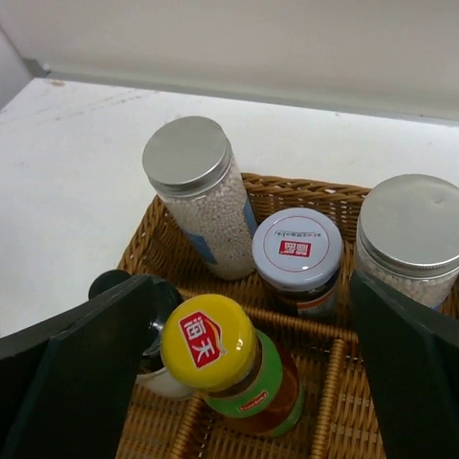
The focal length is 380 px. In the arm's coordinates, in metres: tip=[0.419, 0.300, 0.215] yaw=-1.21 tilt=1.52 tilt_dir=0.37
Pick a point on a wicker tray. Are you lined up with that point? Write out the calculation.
Wicker tray: pixel (320, 437)
Spot straight below the gripper: (291, 396)
Gap right in the picture ≈ 0.021 m
Gap up in the picture ≈ -0.038 m
Picture right, in the arm's axes = (cos(yaw), sin(yaw)) = (cos(-1.21), sin(-1.21)) = (0.353, -0.936)
Picture up, in the arm's axes = (-sin(yaw), cos(yaw)) = (0.936, 0.353)
Move = gap right × picture right + gap up × picture up = 0.021 × (0.353, -0.936) + (-0.038) × (0.936, 0.353) = (-0.028, -0.033) m
Target = tip + move = (0.419, 0.300) + (-0.028, -0.033) = (0.391, 0.267) m
Length of the move = √((-0.028)² + (-0.033)²) = 0.043 m
Lined up (within 0.02 m)? 0.043 ≥ 0.02, so no
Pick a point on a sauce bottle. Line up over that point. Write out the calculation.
Sauce bottle: pixel (214, 351)
Spot straight below the gripper: (291, 396)
Gap right in the picture ≈ -0.011 m
Gap up in the picture ≈ -0.031 m (as if seen from straight overhead; perspective puts the point's pixel above the landing spot)
Picture right, in the arm's axes = (cos(yaw), sin(yaw)) = (cos(-1.21), sin(-1.21)) = (0.353, -0.936)
Picture up, in the arm's axes = (-sin(yaw), cos(yaw)) = (0.936, 0.353)
Move = gap right × picture right + gap up × picture up = -0.011 × (0.353, -0.936) + (-0.031) × (0.936, 0.353) = (-0.033, -0.001) m
Target = tip + move = (0.419, 0.300) + (-0.033, -0.001) = (0.386, 0.299) m
Length of the move = √((-0.033)² + (-0.001)²) = 0.033 m
Lined up before moving (within 0.02 m)? 0.033 ≥ 0.02, so no
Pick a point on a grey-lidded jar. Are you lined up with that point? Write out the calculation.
Grey-lidded jar: pixel (418, 222)
Spot straight below the gripper: (291, 396)
Gap right in the picture ≈ 0.080 m
Gap up in the picture ≈ 0.042 m
Picture right, in the arm's axes = (cos(yaw), sin(yaw)) = (cos(-1.21), sin(-1.21)) = (0.353, -0.936)
Picture up, in the arm's axes = (-sin(yaw), cos(yaw)) = (0.936, 0.353)
Move = gap right × picture right + gap up × picture up = 0.080 × (0.353, -0.936) + 0.042 × (0.936, 0.353) = (0.068, -0.060) m
Target = tip + move = (0.419, 0.300) + (0.068, -0.060) = (0.487, 0.240) m
Length of the move = √(0.068² + (-0.060)²) = 0.091 m
Lined up (within 0.02 m)? 0.091 ≥ 0.02, so no
